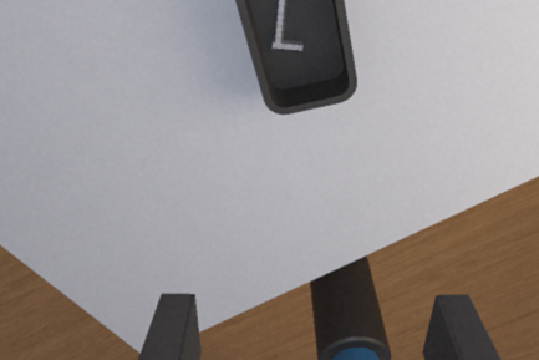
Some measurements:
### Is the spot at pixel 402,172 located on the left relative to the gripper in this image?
Nope

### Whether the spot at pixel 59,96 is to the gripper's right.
Nope

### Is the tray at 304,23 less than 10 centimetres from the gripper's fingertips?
Nope

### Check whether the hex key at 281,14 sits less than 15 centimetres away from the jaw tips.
Nope

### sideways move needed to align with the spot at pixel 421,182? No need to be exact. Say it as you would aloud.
Right thirteen centimetres

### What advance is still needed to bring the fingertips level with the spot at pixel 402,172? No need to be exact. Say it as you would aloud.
Thirty-one centimetres

